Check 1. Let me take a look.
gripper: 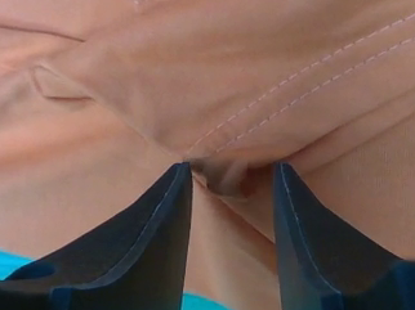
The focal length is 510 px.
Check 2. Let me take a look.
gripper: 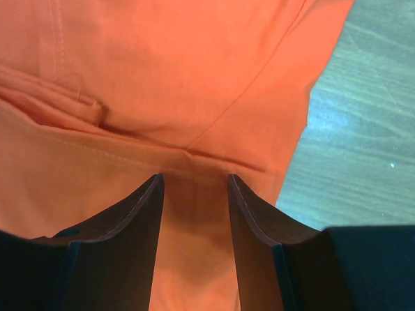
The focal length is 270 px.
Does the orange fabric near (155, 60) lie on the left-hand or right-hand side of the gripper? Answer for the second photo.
left
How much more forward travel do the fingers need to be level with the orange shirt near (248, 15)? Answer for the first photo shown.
0.034 meters
